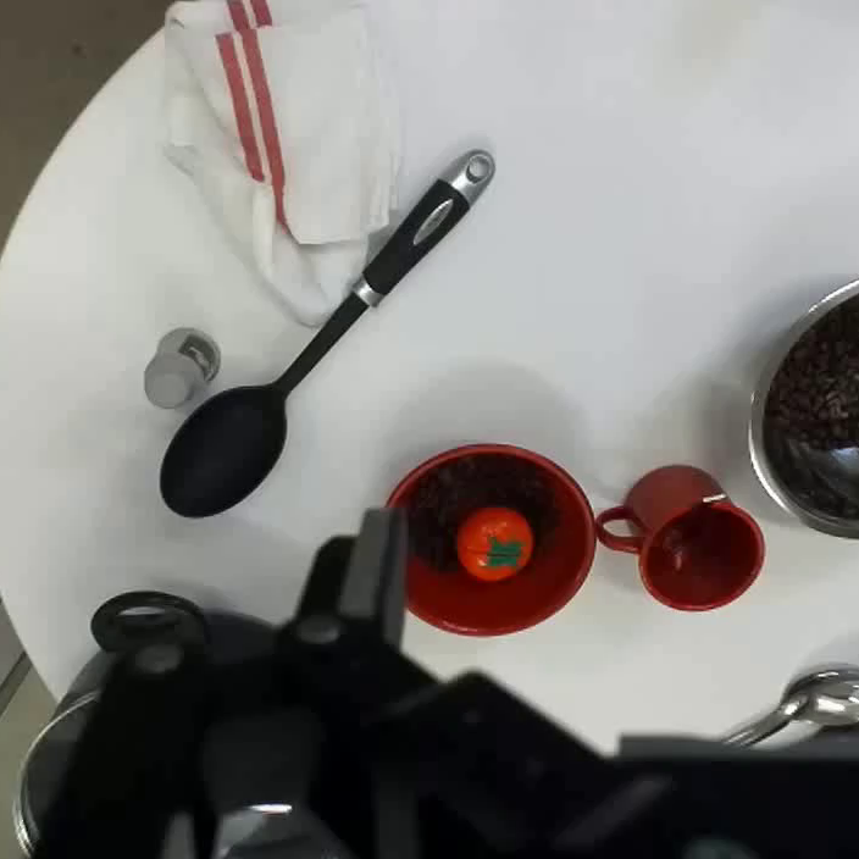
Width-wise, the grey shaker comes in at 42 mm.
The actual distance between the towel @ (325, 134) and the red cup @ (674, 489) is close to 362 mm.
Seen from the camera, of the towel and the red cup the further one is the red cup.
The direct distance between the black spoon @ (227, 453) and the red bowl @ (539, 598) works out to 263 mm.
